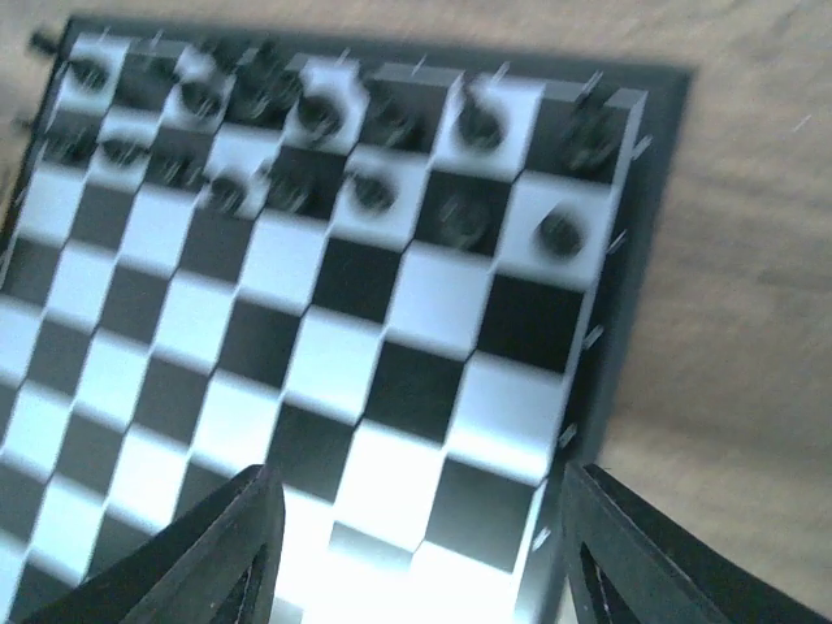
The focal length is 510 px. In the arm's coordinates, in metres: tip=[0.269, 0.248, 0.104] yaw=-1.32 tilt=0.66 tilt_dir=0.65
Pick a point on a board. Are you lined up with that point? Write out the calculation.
Board: at (345, 260)
Spot straight below the gripper: (485, 453)
Gap right in the image ≈ -0.049 m
Gap up in the image ≈ 0.067 m
Image right, in the arm's axes = (cos(yaw), sin(yaw)) = (cos(-1.32), sin(-1.32)) = (0.248, -0.969)
Image up, in the arm's axes = (-sin(yaw), cos(yaw)) = (0.969, 0.248)
Move = gap right × image right + gap up × image up = -0.049 × (0.248, -0.969) + 0.067 × (0.969, 0.248) = (0.053, 0.064) m
New position = tip + move = (0.269, 0.248) + (0.053, 0.064) = (0.322, 0.312) m
Length of the move = √(0.053² + 0.064²) = 0.083 m
Lined up (within 0.02 m)? 0.083 ≥ 0.02, so no
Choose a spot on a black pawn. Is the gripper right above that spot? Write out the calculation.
Black pawn: at (559, 233)
Spot straight below the gripper: (485, 453)
Gap right in the image ≈ 0.026 m
Gap up in the image ≈ 0.071 m
Image right, in the arm's axes = (cos(yaw), sin(yaw)) = (cos(-1.32), sin(-1.32)) = (0.248, -0.969)
Image up, in the arm's axes = (-sin(yaw), cos(yaw)) = (0.969, 0.248)
Move = gap right × image right + gap up × image up = 0.026 × (0.248, -0.969) + 0.071 × (0.969, 0.248) = (0.075, -0.008) m
New position = tip + move = (0.269, 0.248) + (0.075, -0.008) = (0.344, 0.240) m
Length of the move = √(0.075² + (-0.008)²) = 0.075 m
Lined up (within 0.02 m)? 0.075 ≥ 0.02, so no
